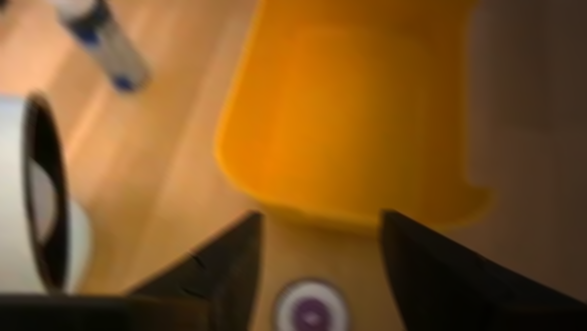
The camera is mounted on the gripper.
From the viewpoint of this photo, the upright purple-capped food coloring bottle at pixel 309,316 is 217 millimetres away.
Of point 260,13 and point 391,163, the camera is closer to point 260,13.
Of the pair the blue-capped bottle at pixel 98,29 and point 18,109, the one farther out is the blue-capped bottle at pixel 98,29.
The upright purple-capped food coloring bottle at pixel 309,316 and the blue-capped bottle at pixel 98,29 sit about 239 millimetres from each other.
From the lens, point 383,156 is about 259 millimetres away.
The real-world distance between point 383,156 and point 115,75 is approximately 221 millimetres.
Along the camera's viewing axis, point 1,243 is 123 millimetres out.
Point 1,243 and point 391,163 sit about 226 millimetres from each other.
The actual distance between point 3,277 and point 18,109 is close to 67 millimetres.
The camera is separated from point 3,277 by 126 millimetres.
